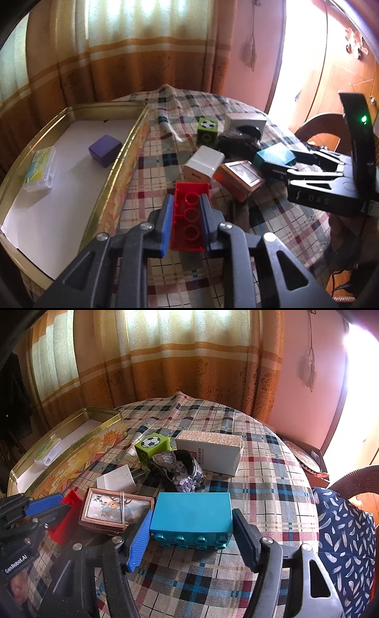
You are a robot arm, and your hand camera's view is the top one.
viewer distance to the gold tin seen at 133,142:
167 mm
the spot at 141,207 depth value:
151 mm
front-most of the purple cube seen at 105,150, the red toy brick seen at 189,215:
The red toy brick
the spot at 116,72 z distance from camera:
492 mm
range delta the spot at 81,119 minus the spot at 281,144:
59 mm
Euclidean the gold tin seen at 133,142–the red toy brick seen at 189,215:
110 mm
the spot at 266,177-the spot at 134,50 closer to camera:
The spot at 266,177
